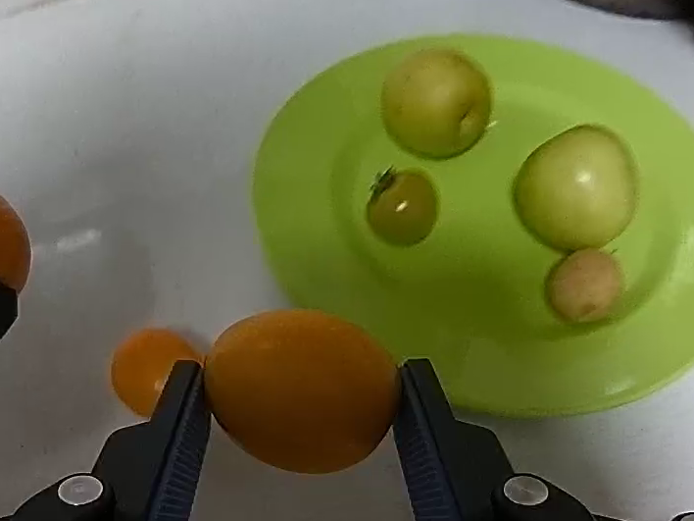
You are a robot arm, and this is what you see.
Given the small tan fruit @ (584, 285) and the smooth oval orange @ (303, 390), the farther one from the lens is the small tan fruit.
A straight line from the green plate @ (675, 324) to the small green tomato @ (401, 206) would be 4.5 in long.
The smooth oval orange @ (303, 390) is roughly 1.4 in across.
